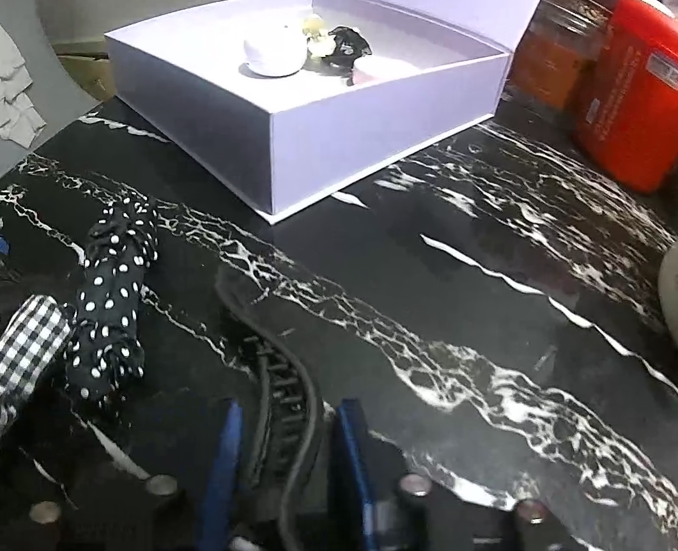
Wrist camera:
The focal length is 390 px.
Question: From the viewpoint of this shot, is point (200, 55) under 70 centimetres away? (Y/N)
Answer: Y

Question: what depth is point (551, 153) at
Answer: 27.2 centimetres

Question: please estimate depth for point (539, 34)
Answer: 27.1 centimetres

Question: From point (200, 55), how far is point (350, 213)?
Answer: 24.3 centimetres

